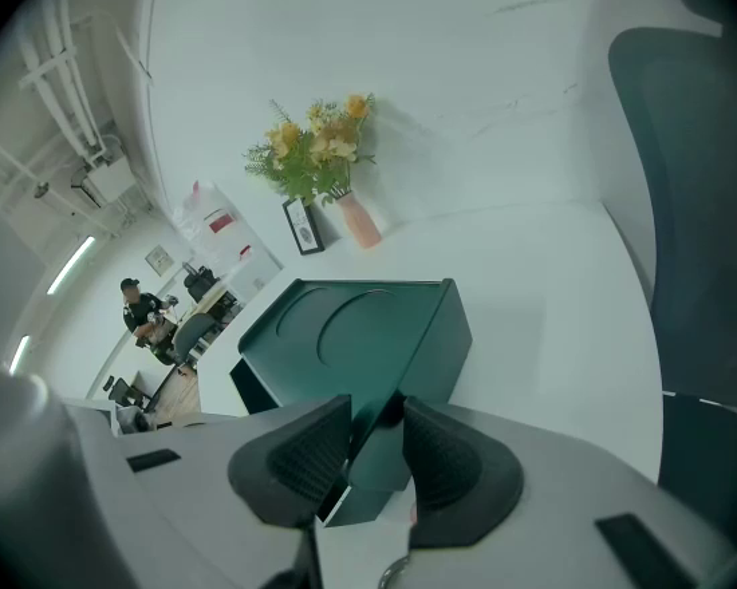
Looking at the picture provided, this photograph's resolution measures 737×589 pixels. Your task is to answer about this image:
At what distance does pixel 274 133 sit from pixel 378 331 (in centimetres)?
34.7

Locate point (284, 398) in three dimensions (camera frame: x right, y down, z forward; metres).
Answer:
(-0.064, 0.079, 0.138)

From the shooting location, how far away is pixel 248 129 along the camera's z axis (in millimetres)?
487

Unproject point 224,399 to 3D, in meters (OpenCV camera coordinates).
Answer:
(-0.283, 0.204, 0.324)

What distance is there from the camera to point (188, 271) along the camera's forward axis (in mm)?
2957

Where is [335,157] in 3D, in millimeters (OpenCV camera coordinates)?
(-59, -241, 315)

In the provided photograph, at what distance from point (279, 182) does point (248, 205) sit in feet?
2.185

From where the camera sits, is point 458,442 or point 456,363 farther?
point 456,363

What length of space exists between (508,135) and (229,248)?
1.259 m

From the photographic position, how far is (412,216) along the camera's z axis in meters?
0.449

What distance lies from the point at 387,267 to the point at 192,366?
285.7cm

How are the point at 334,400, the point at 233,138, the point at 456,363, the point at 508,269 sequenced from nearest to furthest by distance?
the point at 334,400 < the point at 456,363 < the point at 508,269 < the point at 233,138

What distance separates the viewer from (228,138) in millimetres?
563

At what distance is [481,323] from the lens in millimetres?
191

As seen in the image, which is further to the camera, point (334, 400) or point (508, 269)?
point (508, 269)

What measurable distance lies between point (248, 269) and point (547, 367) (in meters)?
1.245

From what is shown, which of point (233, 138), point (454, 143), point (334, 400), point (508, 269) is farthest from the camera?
point (233, 138)

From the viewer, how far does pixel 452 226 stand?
35.4 cm

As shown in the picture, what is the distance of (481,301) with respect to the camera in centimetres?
21.0

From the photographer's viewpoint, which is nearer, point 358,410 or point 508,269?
point 358,410

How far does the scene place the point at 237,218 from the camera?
3.282ft

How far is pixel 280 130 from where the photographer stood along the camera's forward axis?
0.845 feet

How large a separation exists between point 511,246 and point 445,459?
0.276 meters
